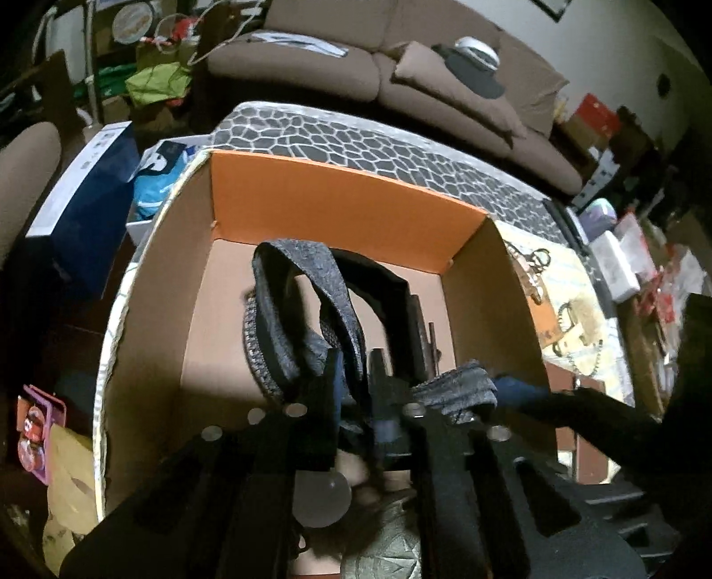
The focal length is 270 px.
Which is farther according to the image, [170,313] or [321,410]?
[170,313]

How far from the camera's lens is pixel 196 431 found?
147mm

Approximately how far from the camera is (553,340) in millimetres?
276

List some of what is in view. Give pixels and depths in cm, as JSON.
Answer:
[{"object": "box", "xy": [347, 187], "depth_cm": 19.4}]

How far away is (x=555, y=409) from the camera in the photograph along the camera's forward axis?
0.354 feet

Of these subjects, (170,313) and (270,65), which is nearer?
(170,313)

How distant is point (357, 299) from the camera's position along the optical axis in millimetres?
238

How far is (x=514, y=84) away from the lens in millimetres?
1024

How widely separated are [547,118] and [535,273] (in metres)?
1.666

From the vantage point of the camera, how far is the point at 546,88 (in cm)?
100.2

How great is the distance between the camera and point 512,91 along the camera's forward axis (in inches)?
41.53

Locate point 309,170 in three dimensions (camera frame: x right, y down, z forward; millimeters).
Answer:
(-31, -82, 180)

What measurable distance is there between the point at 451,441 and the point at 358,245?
19.8 cm

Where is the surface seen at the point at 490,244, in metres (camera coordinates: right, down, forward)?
(0.119, -0.037, 0.218)

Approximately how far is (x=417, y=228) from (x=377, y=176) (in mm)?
63

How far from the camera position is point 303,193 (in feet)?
0.638

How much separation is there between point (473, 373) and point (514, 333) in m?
0.085

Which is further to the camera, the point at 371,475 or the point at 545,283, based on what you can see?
the point at 545,283
